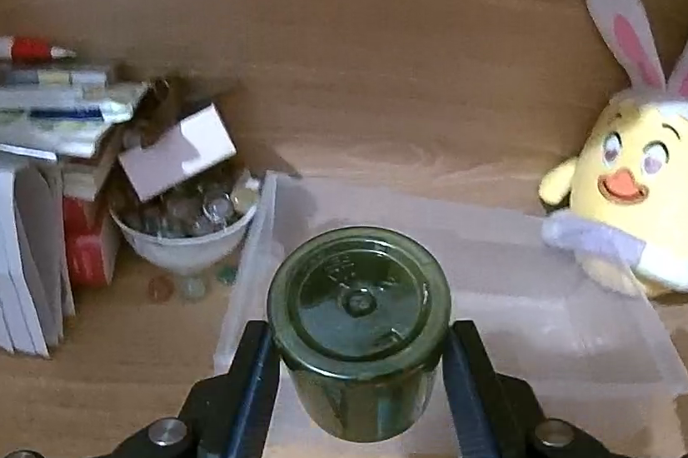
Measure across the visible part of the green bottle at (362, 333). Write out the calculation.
Physical size ≈ 4.1 cm
Opposite edges: (267, 308), (441, 355)
Size in pixels = √((441 - 267)² + (355 - 308)²) = 180 px
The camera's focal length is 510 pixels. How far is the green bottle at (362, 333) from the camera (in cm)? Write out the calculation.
Depth = focal length × physical size / size in pixels = 510 × 4.1 / 180 = 11.6 cm
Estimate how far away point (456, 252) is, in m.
0.376
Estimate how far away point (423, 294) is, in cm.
11.9
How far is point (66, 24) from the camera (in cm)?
30.8
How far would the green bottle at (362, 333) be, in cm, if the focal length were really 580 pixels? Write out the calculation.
Depth = focal length × physical size / size in pixels = 580 × 4.1 / 180 = 13.2 cm
